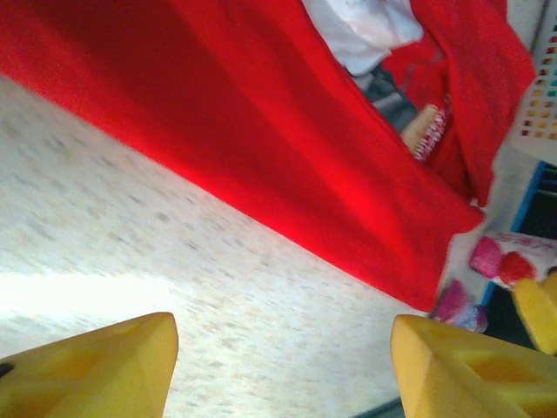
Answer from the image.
> Estimate the straight-line distance from the gripper tips to the red t-shirt at (262, 131). No need to be exact.
around 114 mm
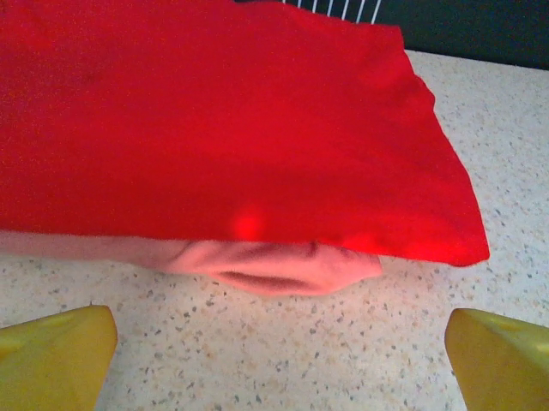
> Estimate the straight-line distance from the gripper tips to the dusty-pink t-shirt at (274, 265). No need to be exact.
around 66 mm
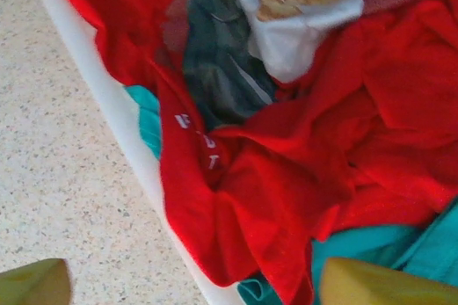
> Estimate the straight-line distance from the gripper tips to the red t-shirt at (365, 110). No need to be exact.
around 138 mm
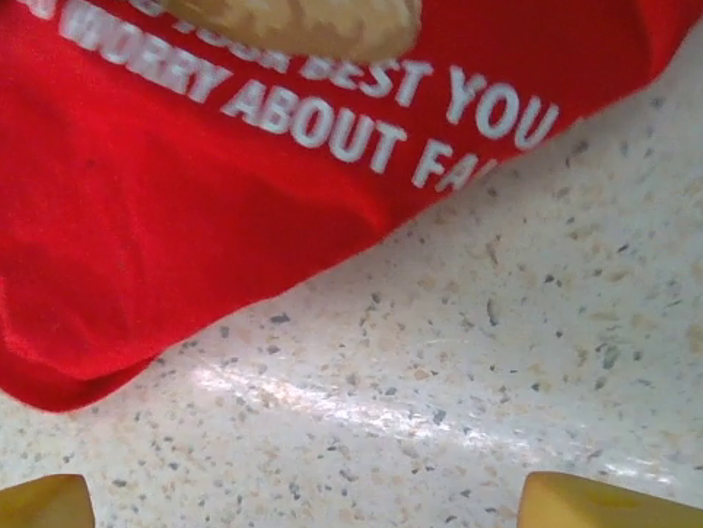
> Estimate the straight-line distance from the gripper tips to the red t-shirt at (121, 216). No need to be exact.
around 95 mm
